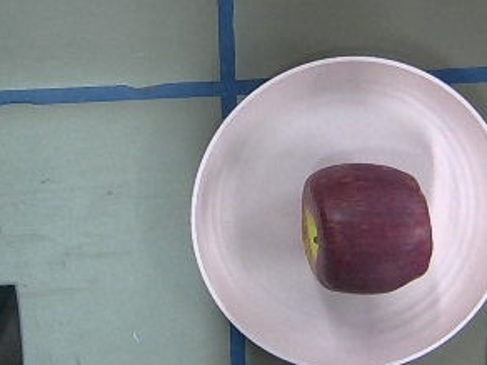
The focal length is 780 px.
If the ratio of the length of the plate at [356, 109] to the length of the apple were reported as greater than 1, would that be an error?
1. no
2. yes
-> 1
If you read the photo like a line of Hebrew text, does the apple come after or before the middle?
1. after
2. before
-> 2
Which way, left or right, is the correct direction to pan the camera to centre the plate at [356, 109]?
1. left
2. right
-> 2
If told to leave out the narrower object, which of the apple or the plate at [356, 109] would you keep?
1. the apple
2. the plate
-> 2
